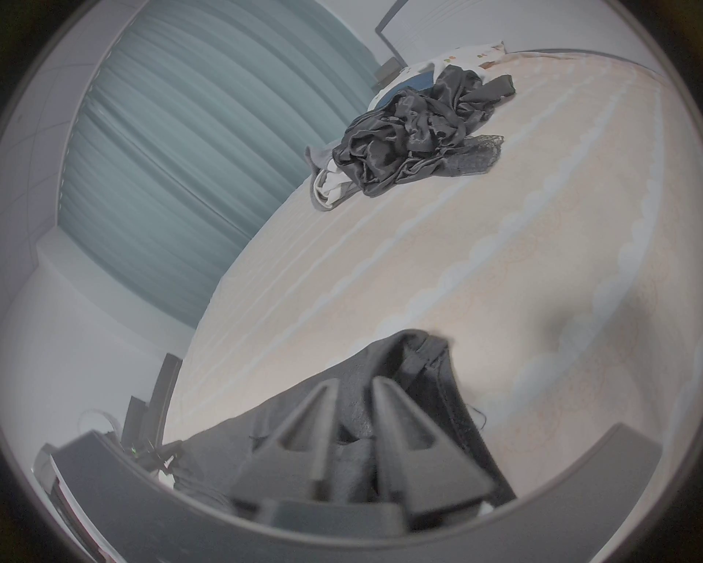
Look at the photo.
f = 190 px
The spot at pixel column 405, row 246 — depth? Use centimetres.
16.6 cm

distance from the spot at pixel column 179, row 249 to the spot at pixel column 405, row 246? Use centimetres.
214.6 cm

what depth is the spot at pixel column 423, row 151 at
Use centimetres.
19.3 cm

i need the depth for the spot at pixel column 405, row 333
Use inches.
4.0 in

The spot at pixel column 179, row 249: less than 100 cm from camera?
no

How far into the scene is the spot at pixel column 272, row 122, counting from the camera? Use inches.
42.1 in

